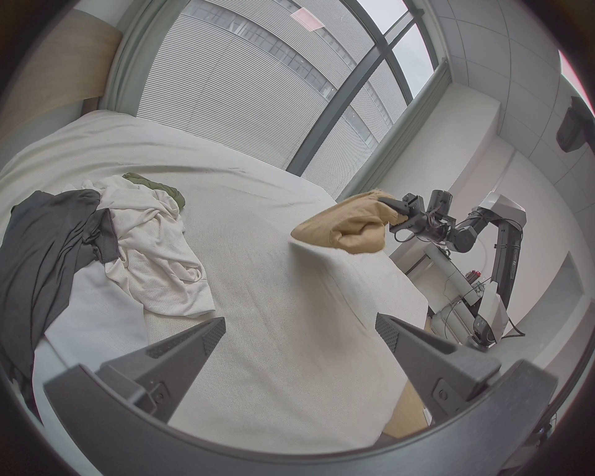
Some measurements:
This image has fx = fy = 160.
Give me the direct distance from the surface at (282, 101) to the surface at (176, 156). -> Just about 100.3 centimetres.
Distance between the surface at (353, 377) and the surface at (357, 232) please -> They're about 28.3 centimetres apart.
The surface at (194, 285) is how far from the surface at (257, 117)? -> It comes to 128.4 centimetres.
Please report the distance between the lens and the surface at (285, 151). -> Roughly 134.7 centimetres.
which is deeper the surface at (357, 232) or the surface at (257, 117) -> The surface at (257, 117) lies farther out.
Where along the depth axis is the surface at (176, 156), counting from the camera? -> Around 45.8 centimetres.
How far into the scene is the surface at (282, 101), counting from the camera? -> Close to 101.4 centimetres.
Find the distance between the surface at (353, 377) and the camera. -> Depth: 24.0 centimetres.
